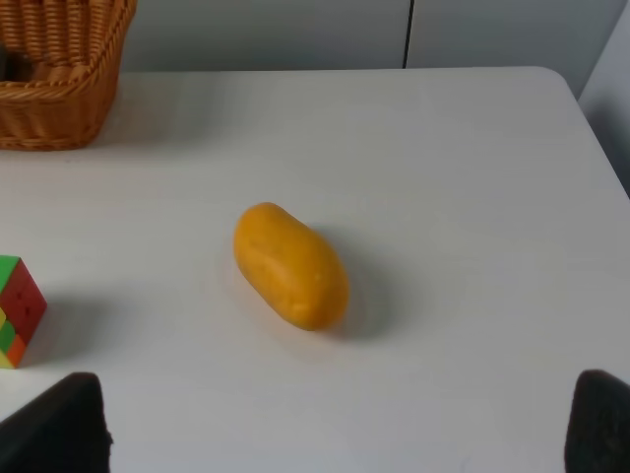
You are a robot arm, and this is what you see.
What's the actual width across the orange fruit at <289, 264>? 6.1 cm.
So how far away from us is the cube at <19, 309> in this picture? 40.9 cm.
